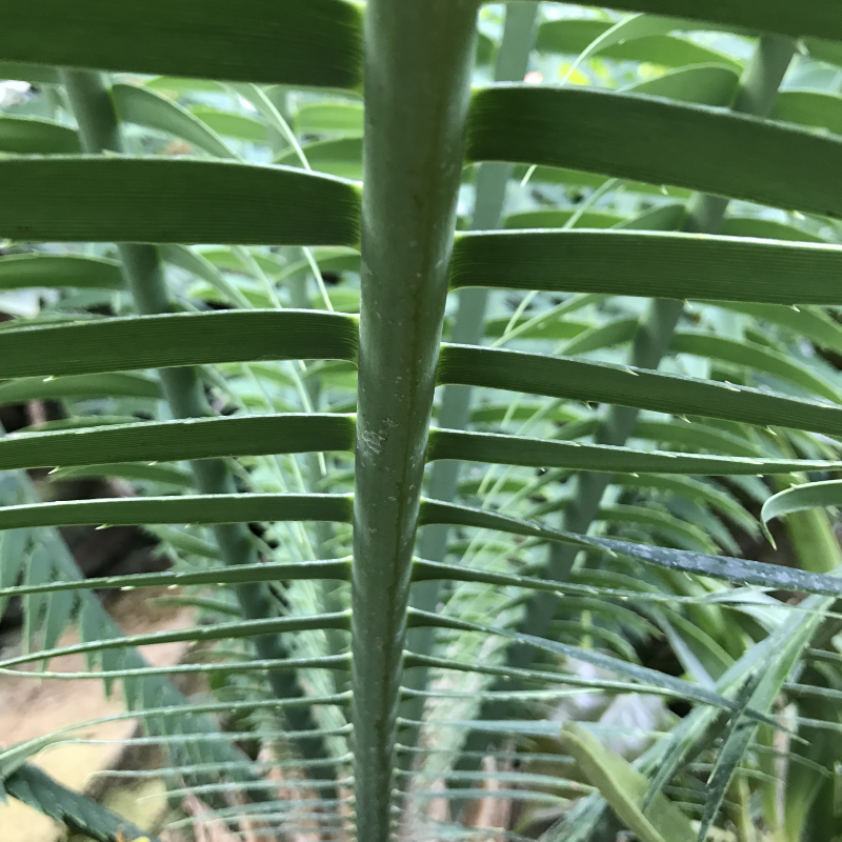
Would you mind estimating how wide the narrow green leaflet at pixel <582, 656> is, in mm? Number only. 5
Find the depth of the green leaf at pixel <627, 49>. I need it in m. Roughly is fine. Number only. 0.49
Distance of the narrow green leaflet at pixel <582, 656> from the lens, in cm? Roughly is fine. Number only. 40
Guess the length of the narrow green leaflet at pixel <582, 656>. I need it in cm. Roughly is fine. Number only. 16
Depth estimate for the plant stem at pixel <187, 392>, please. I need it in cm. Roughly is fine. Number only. 47
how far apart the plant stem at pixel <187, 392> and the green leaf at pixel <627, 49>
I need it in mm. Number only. 295
